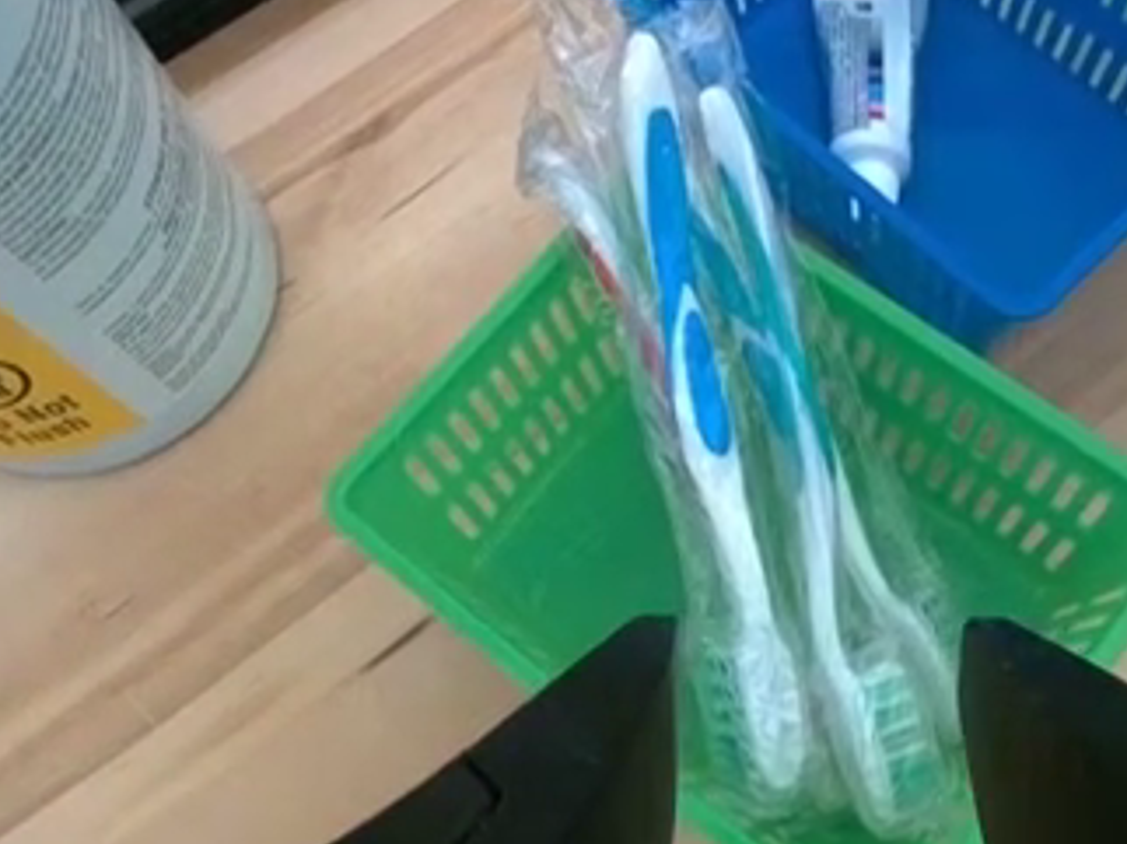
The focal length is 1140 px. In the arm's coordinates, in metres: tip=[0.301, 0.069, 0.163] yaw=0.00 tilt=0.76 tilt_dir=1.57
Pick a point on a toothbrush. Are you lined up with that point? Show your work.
Toothbrush: at (771, 730)
Spot straight below the gripper: (774, 834)
Gap right in the image ≈ -0.001 m
Gap up in the image ≈ 0.021 m
Image right, in the arm's axes = (cos(yaw), sin(yaw)) = (cos(0.00), sin(0.00)) = (1.000, 0.000)
Image up, in the arm's axes = (-sin(yaw), cos(yaw)) = (0.000, 1.000)
Move = gap right · image right + gap up · image up = -0.001 · (1.000, 0.000) + 0.021 · (0.000, 1.000) = (-0.001, 0.021) m
New position = tip + move = (0.301, 0.069) + (-0.001, 0.021) = (0.300, 0.090) m
Length of the move = √((-0.001)² + 0.021²) = 0.021 m
Lined up (within 0.02 m)? 0.021 ≥ 0.02, so no
